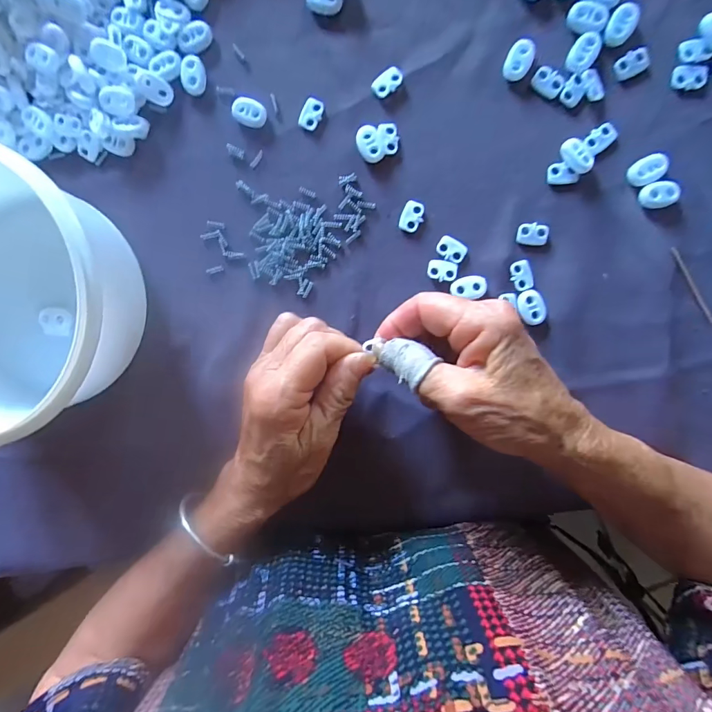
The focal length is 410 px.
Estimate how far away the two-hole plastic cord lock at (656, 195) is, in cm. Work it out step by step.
Endpoints: (638, 200), (681, 190)
True span ≈ 2.7 cm
Span in pixels = √((681 − 638)² + (200 − 190)²) = 44 px
Distance from the camera = focal length × true span / span in pixels = 410 × 2.7 / 44 = 25.2 cm
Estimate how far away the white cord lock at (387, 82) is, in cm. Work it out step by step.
Endpoints: (374, 94), (402, 71)
True span ≈ 2.3 cm
Span in pixels = √((402 − 374)² + (94 − 71)²) = 36 px
Distance from the camera = focal length × true span / span in pixels = 410 × 2.3 / 36 = 26.2 cm
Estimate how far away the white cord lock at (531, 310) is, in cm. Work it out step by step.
Endpoints: (525, 290), (538, 325)
True span ≈ 2.4 cm
Span in pixels = √((538 − 525)² + (325 − 290)²) = 37 px
Distance from the camera = focal length × true span / span in pixels = 410 × 2.4 / 37 = 26.6 cm
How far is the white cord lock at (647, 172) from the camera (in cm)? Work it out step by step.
Endpoints: (626, 179), (669, 159)
True span ≈ 2.8 cm
Span in pixels = √((669 − 626)² + (179 − 159)²) = 47 px
Distance from the camera = focal length × true span / span in pixels = 410 × 2.8 / 47 = 24.4 cm
